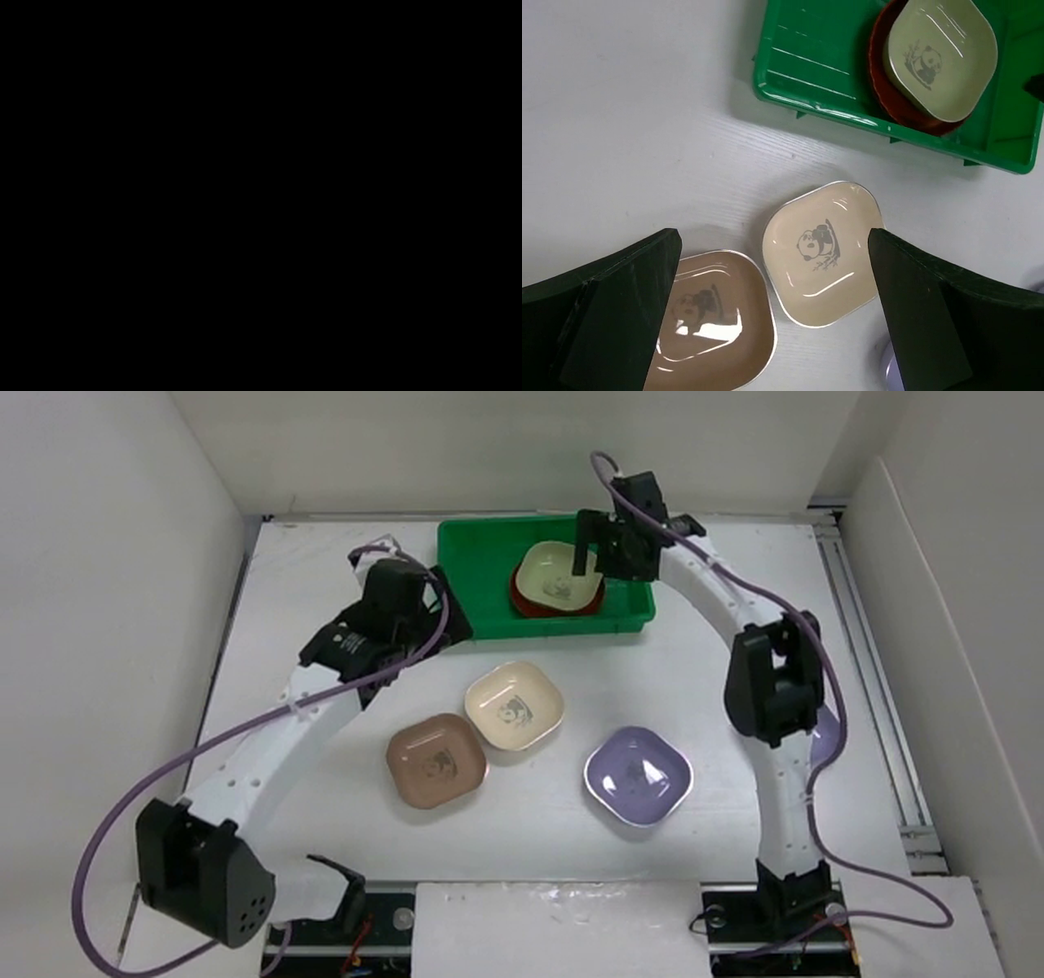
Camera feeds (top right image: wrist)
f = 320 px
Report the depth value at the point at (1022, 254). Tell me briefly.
It's roughly 486 millimeters from the lens.
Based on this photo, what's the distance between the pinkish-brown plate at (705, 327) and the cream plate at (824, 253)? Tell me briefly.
Best guess: 152 millimeters.
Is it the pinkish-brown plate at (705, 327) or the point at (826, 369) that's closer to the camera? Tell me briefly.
Looks like the pinkish-brown plate at (705, 327).
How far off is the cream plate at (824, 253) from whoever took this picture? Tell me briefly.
Looks like 373 millimeters.
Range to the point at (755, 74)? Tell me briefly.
The camera is 279 millimeters from the point at (755, 74).
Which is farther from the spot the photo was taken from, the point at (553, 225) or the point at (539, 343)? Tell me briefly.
The point at (553, 225) is the more distant one.
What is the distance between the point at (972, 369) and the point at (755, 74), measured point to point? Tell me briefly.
Approximately 264 millimeters.
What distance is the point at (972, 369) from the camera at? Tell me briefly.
71 millimeters.
